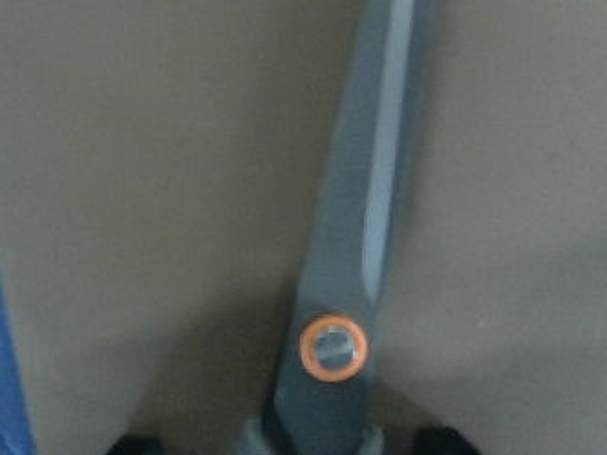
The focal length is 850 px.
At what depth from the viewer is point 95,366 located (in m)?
0.143

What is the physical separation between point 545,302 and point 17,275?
0.294 ft

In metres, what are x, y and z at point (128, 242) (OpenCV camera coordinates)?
(-0.029, 0.002, 0.139)

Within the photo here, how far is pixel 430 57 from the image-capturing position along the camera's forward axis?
0.454 feet

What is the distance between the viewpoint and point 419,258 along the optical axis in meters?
0.146

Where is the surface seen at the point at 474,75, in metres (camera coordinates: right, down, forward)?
(0.028, -0.025, 0.140)

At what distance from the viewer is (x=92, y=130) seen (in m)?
0.134

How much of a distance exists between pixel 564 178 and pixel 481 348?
0.032 m

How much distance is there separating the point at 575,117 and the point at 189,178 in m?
0.065

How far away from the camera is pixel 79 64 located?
0.430 ft

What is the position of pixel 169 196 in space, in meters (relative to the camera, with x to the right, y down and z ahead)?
(-0.022, -0.005, 0.138)

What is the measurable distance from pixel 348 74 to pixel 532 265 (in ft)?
0.151

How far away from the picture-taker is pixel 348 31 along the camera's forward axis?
0.136 metres

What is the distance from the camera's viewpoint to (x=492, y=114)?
0.142m

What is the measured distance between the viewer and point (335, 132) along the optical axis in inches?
5.39

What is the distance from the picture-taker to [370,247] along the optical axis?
0.456 ft

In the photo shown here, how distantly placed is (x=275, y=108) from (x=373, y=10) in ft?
0.073
